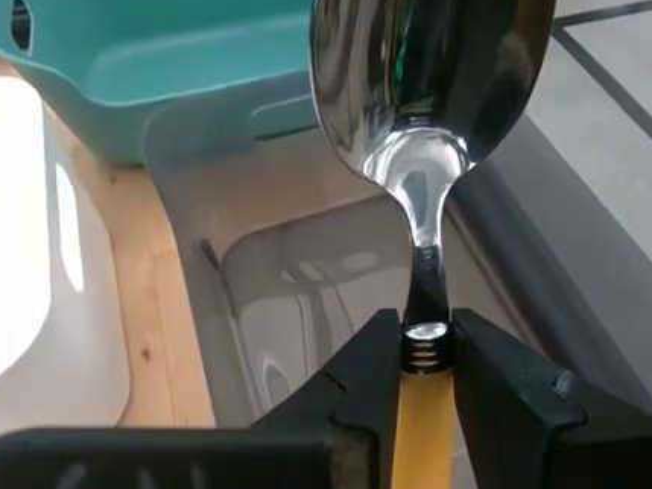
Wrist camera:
farther one between the grey tray at (329, 316) and the orange handle at (418, 409) ... the grey tray
camera range to the shiny silver bowl at (433, 58) ... 0.104 m
far object the spot at pixel (529, 488) vs the spot at pixel (429, 295) ... the spot at pixel (429, 295)
the spot at pixel (3, 281) depth estimate ... 0.171 m
the spot at pixel (292, 49) range from camera ... 0.343 m
